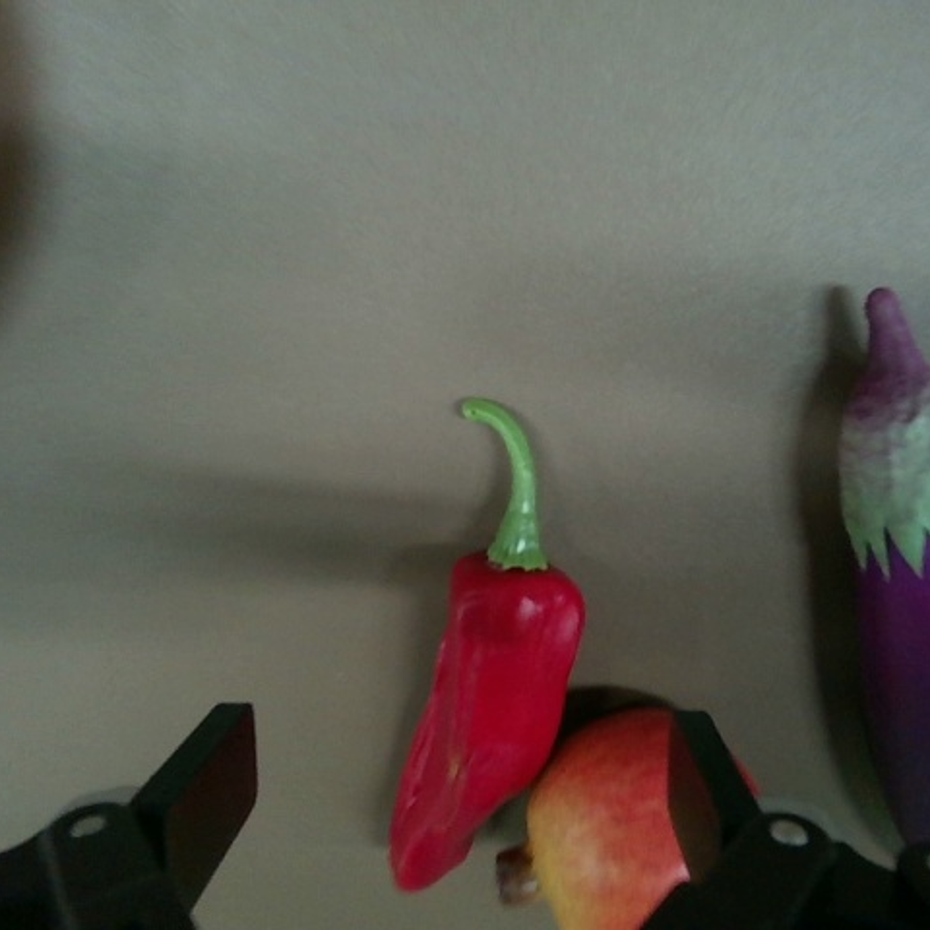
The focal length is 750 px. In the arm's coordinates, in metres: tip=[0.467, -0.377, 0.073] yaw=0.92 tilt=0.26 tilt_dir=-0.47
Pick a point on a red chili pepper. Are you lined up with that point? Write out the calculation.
Red chili pepper: pixel (485, 737)
Where the gripper would land: (464, 621)
Gap right in the image: about 0.005 m
Gap up in the image: about -0.034 m
Image right, in the arm's axes = (cos(yaw), sin(yaw)) = (cos(0.92), sin(0.92)) = (0.606, 0.796)
Image up, in the arm's axes = (-sin(yaw), cos(yaw)) = (-0.796, 0.606)
Move = gap right * image right + gap up * image up = 0.005 * (0.606, 0.796) + (-0.034) * (-0.796, 0.606) = (0.030, -0.017) m
Target = tip + move = (0.467, -0.377) + (0.030, -0.017) = (0.497, -0.394) m
Distance to move = sqrt(0.030^2 + (-0.017)^2) = 0.034 m
Lined up (within 0.02 m)? 0.034 >= 0.02, so no
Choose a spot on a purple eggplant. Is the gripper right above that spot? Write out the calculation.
Purple eggplant: pixel (911, 440)
Where the gripper would land: (464, 621)
Gap right in the image: about 0.120 m
Gap up in the image: about 0.054 m
Image right, in the arm's axes = (cos(yaw), sin(yaw)) = (cos(0.92), sin(0.92)) = (0.606, 0.796)
Image up, in the arm's axes = (-sin(yaw), cos(yaw)) = (-0.796, 0.606)
Move = gap right * image right + gap up * image up = 0.120 * (0.606, 0.796) + 0.054 * (-0.796, 0.606) = (0.030, 0.128) m
Target = tip + move = (0.467, -0.377) + (0.030, 0.128) = (0.497, -0.249) m
Distance to move = sqrt(0.030^2 + 0.128^2) = 0.131 m
Lined up (within 0.02 m)? 0.131 >= 0.02, so no
